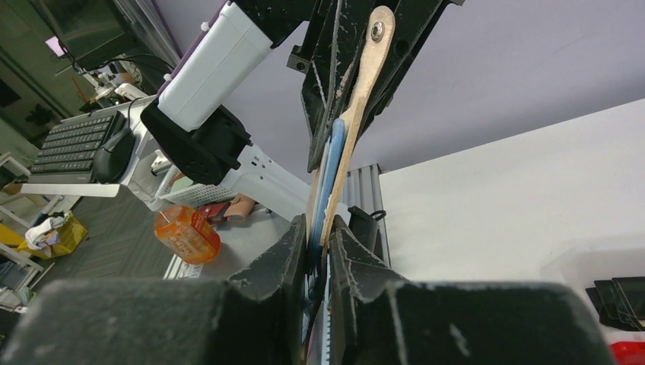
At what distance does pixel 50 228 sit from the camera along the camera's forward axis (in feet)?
9.263

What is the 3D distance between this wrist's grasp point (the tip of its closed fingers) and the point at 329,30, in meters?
0.118

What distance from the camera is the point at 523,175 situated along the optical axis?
0.625m

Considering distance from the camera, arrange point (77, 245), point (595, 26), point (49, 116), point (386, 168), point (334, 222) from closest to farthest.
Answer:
point (334, 222), point (595, 26), point (386, 168), point (77, 245), point (49, 116)

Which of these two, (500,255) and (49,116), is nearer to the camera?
(500,255)

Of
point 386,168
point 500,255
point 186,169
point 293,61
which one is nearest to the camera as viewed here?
point 293,61

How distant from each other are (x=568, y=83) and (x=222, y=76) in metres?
0.693

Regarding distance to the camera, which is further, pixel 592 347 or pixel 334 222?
pixel 334 222

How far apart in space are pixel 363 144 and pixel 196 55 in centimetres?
52.2

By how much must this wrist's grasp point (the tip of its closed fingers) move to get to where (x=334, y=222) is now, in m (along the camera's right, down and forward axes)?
(0.007, -0.002, -0.020)

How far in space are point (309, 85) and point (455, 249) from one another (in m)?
0.466

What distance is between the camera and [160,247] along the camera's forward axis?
2431mm

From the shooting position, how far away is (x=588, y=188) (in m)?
0.552

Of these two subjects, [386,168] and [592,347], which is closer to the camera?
[592,347]

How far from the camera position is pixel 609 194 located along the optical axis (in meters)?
0.530

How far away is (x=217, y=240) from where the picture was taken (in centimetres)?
82.8

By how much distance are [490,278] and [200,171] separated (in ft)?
1.518

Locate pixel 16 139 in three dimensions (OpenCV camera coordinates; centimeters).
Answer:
(-381.1, -55.3, 408.1)

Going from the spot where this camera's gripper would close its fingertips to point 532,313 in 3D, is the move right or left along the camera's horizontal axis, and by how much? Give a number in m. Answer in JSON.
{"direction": "right", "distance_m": 0.022}

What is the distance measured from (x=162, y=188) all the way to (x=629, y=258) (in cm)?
106.6

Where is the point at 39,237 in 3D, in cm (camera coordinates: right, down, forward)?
(-240.3, 46.1, 278.6)

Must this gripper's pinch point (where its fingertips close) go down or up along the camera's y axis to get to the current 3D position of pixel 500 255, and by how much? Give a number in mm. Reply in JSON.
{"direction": "down", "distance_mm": 100}

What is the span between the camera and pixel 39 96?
161.94 inches

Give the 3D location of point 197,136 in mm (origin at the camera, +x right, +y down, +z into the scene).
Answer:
(-154, -59, 410)

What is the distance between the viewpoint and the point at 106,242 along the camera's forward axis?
2843 millimetres

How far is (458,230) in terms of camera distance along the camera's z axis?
23.61 inches

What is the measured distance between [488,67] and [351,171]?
381mm
